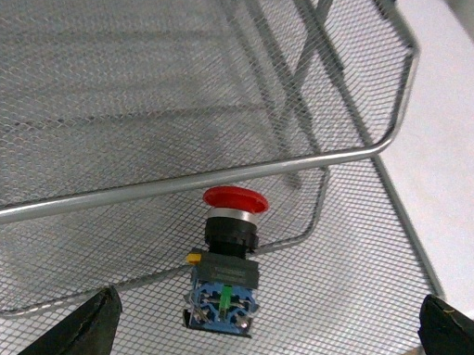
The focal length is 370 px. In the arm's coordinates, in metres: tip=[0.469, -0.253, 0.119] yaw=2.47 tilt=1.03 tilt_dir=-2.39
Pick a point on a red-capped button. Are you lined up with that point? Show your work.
Red-capped button: at (225, 196)
Spot straight below the gripper: (202, 339)
Error right in the image: about 0.005 m
Error up in the image: about 0.069 m
Image right, in the arm's axes = (cos(yaw), sin(yaw)) = (cos(2.47), sin(2.47)) = (-0.783, 0.622)
Image up, in the arm's axes = (-sin(yaw), cos(yaw)) = (-0.622, -0.783)
Move = error right * image right + error up * image up = 0.005 * (-0.783, 0.622) + 0.069 * (-0.622, -0.783) = (-0.047, -0.051) m
Target = tip + move = (0.469, -0.253) + (-0.047, -0.051) = (0.422, -0.304) m
Length of the move = sqrt((-0.047)^2 + (-0.051)^2) = 0.069 m
Lined up (within 0.02 m)? 0.069 >= 0.02, so no
